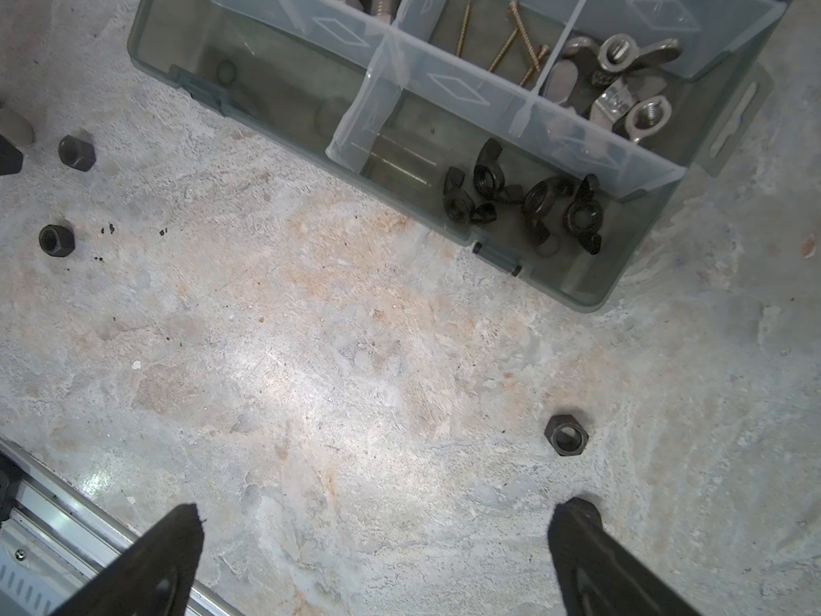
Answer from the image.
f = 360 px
> If I slice the image with a vertical cut through the gripper, which piece, right or left, would not contain the hex nut at (567, 434)?
[a] right [b] left
[b] left
> Where would you grab the hex nut at (567, 434), its right or left side, to pull it in toward the middle of the image?
[a] left [b] right
[a] left
